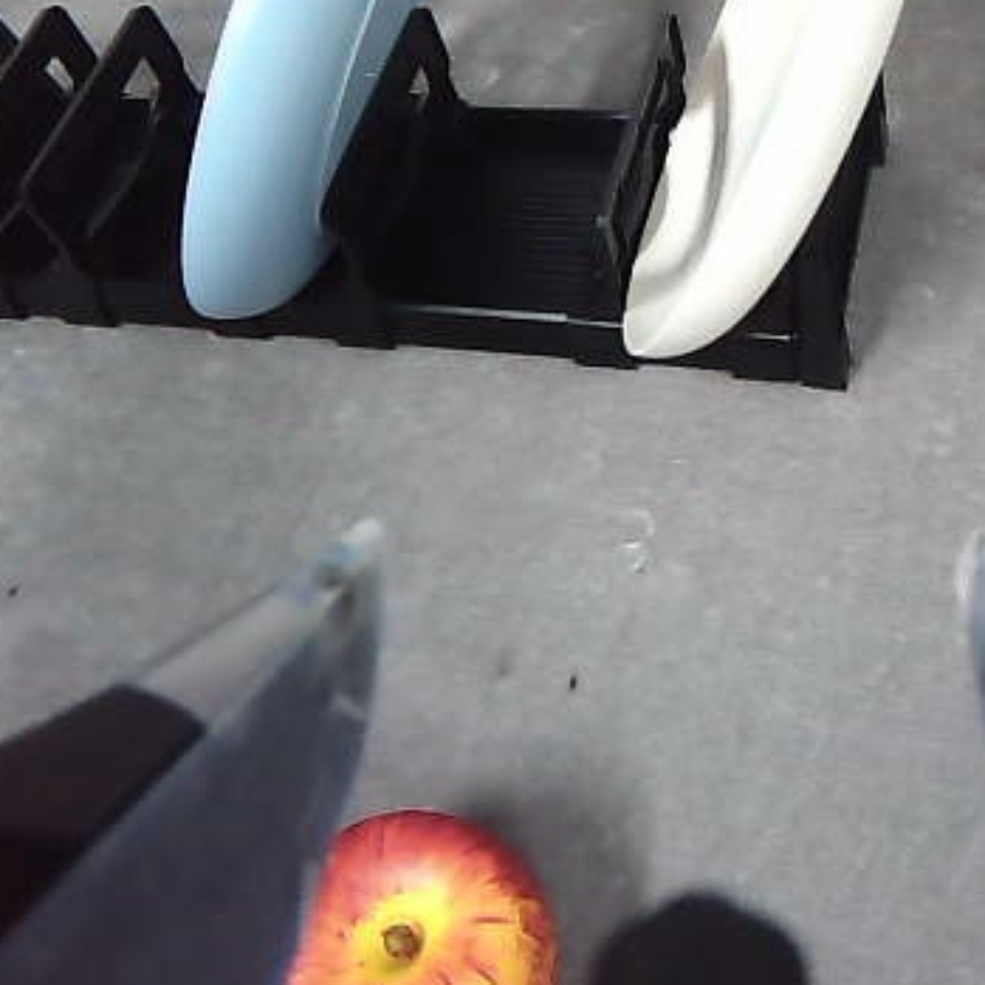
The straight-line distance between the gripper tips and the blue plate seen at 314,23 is 27.7 centimetres.
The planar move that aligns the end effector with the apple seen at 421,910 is 6.3 centimetres left and 17.5 centimetres down.
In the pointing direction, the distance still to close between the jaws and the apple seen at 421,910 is 12.5 centimetres.
